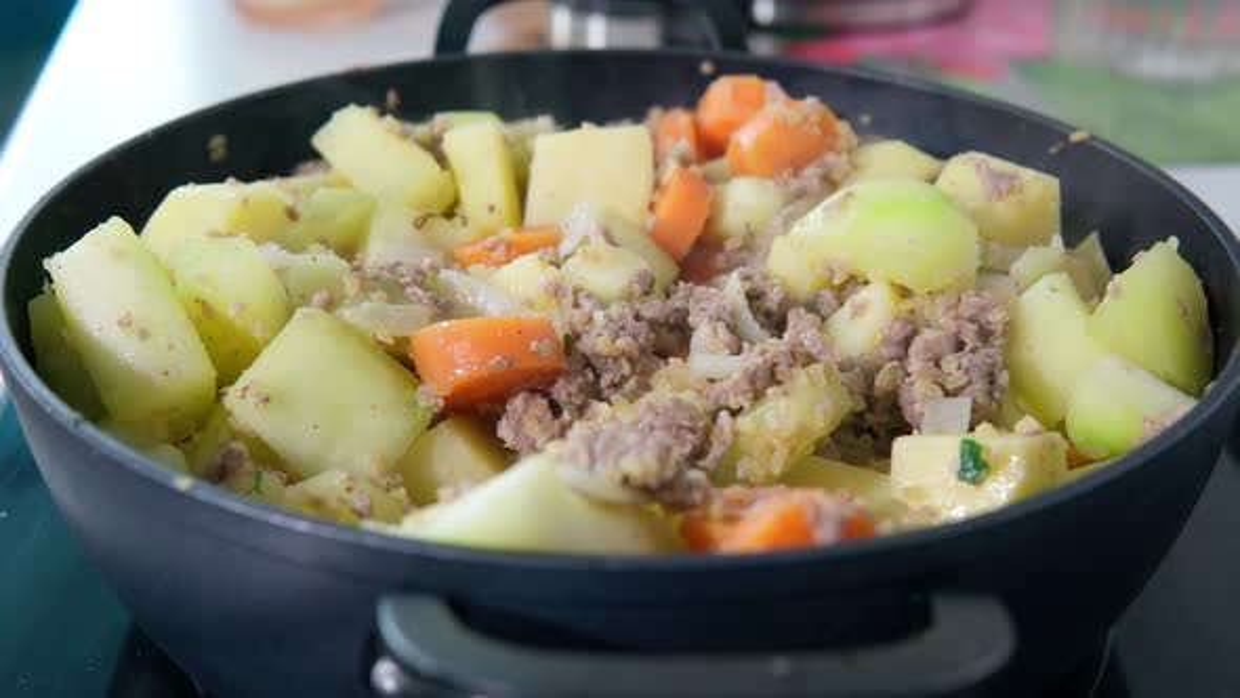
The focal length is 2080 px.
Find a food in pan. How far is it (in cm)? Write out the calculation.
Location: (627, 329)
Edge pixels: (30, 329), (1207, 337)
Span in the image = sqrt((1207 - 30)^2 + (337 - 329)^2) = 1177 px
True span: about 25.7 cm
Distance from the camera = focal length * true span / span in the image = 2080 * 25.7 / 1177 = 45.4 cm
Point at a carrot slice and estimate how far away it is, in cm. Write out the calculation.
Location: (772, 520)
Edge pixels: (682, 524), (869, 516)
Span in the image = sqrt((869 - 682)^2 + (524 - 516)^2) = 187 px
True span: about 3.4 cm
Distance from the camera = focal length * true span / span in the image = 2080 * 3.4 / 187 = 37.8 cm
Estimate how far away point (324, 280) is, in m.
0.476
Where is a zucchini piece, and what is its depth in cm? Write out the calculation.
Location: (133, 333)
Edge pixels: (83, 238), (186, 436)
Span in the image = sqrt((186 - 83)^2 + (436 - 238)^2) = 223 px
True span: about 4.7 cm
Distance from the camera = focal length * true span / span in the image = 2080 * 4.7 / 223 = 43.8 cm
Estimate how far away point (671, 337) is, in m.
0.475
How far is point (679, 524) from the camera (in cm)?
38.7
